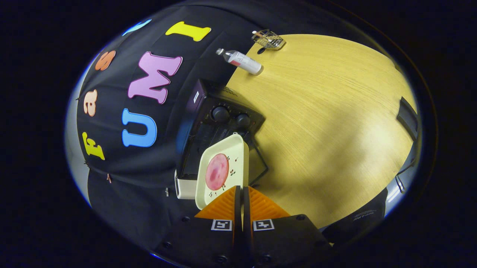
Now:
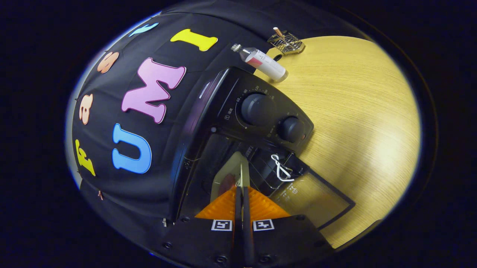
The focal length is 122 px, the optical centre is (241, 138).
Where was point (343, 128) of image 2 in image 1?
[280, 120]
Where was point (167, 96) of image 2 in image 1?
[168, 81]
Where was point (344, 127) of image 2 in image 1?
[281, 119]
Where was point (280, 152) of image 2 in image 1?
[240, 131]
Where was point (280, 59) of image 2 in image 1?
[263, 52]
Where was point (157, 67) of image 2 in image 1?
[156, 59]
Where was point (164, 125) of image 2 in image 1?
[167, 105]
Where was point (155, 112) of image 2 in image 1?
[158, 95]
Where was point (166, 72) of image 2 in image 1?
[164, 62]
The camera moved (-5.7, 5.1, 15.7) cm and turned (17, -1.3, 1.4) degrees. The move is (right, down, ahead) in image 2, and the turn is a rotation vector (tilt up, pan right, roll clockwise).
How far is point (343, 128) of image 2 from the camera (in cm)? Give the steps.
Same point in image 1: (280, 120)
Lens distortion: too large to triangulate
Depth ≈ 14.5 cm
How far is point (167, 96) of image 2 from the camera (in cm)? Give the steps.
Same point in image 1: (168, 81)
Lens distortion: too large to triangulate
Depth ≈ 53.6 cm
